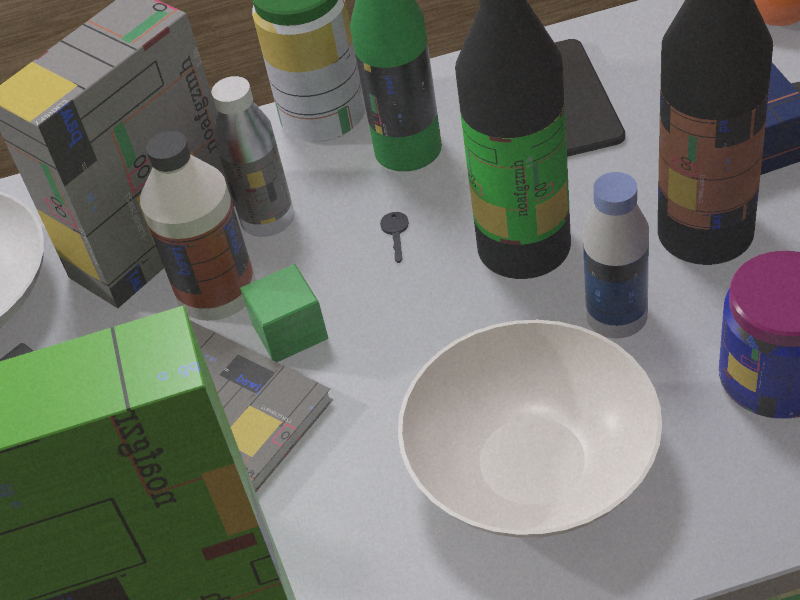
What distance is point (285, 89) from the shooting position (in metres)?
1.16

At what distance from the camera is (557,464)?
93.8 cm

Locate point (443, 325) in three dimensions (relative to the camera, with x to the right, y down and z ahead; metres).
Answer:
(0.034, 0.020, 1.041)

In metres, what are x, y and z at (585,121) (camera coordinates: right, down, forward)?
(0.161, -0.155, 1.161)

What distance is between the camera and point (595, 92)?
3.886 feet

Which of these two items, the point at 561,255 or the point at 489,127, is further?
the point at 561,255

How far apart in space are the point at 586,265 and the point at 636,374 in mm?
94

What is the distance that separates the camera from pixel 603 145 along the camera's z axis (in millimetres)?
1144

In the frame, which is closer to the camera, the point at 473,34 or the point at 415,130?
the point at 473,34

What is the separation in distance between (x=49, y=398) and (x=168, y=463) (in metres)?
0.07

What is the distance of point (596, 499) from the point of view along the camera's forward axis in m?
0.91

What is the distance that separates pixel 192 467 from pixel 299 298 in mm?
360

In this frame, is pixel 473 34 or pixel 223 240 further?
pixel 223 240

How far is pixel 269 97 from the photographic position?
1.48 m

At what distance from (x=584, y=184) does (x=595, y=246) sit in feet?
0.62

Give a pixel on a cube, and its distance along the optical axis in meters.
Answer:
(284,313), 1.007 meters

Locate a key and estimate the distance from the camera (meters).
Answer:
[395, 230], 1.111 meters

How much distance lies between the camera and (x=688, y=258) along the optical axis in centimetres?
104.8

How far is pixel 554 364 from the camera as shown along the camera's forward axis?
0.97m
